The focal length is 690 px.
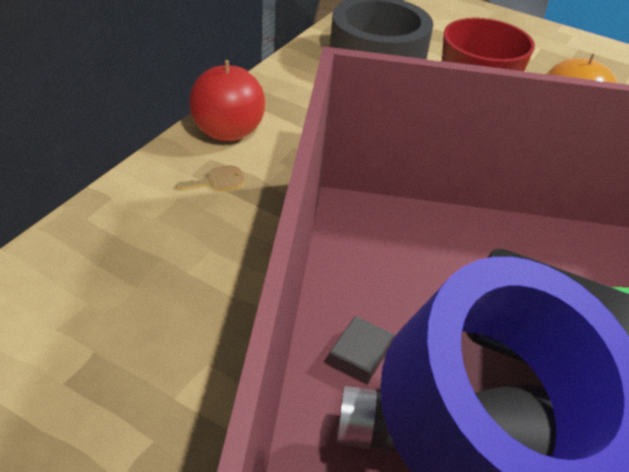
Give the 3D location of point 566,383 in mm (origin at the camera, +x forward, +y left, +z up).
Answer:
(325, -118, -69)

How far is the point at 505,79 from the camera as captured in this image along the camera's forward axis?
1.546 feet

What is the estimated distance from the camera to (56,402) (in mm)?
399

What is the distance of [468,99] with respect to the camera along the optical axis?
486mm

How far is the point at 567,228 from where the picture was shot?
1.763 feet

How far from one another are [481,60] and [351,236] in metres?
0.173

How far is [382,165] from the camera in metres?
0.533

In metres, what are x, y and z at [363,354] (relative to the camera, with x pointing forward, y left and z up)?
(0.418, -0.029, -0.071)

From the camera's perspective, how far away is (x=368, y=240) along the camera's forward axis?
51.2 centimetres

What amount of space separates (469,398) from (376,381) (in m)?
0.161

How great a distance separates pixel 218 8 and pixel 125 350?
632 millimetres

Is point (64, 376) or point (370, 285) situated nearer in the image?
point (64, 376)

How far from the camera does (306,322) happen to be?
451mm

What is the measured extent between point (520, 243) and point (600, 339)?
223 millimetres

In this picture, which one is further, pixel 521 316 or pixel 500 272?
pixel 521 316

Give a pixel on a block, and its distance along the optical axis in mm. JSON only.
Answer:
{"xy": [360, 349], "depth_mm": 420}

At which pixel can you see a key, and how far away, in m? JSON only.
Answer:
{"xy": [217, 179], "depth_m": 0.552}

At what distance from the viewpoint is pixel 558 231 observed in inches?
21.02

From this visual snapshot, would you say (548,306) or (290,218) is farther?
(290,218)
